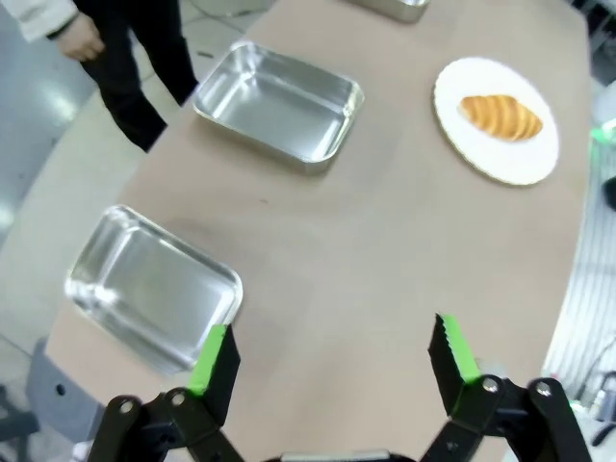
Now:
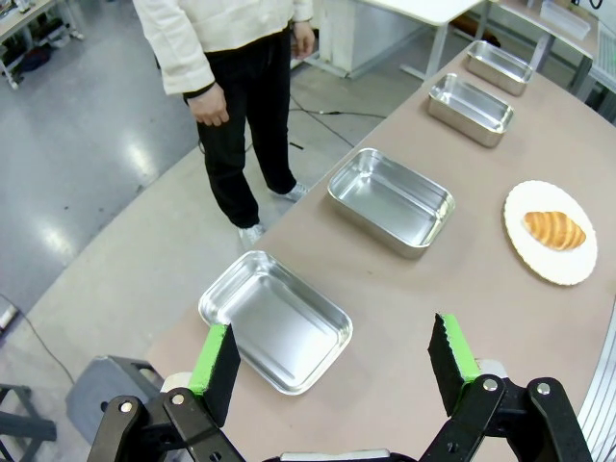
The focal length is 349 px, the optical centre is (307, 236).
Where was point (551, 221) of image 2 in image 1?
[498, 107]
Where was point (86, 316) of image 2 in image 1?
[31, 290]
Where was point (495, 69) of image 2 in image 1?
out of view
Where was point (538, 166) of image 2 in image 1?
[474, 40]
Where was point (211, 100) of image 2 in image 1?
[77, 34]
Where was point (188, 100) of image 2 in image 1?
[53, 41]
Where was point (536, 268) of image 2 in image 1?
[483, 166]
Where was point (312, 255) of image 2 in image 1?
[191, 192]
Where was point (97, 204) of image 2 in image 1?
[16, 171]
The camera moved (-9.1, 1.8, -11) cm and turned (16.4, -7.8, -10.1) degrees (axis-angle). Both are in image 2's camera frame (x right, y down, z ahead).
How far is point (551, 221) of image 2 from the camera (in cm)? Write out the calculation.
Match in image 1: (498, 107)
Lens distortion: too large to triangulate
Depth: about 52.9 cm
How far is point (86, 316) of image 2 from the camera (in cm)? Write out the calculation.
Match in image 1: (31, 290)
Lens distortion: too large to triangulate
Depth: about 142.8 cm
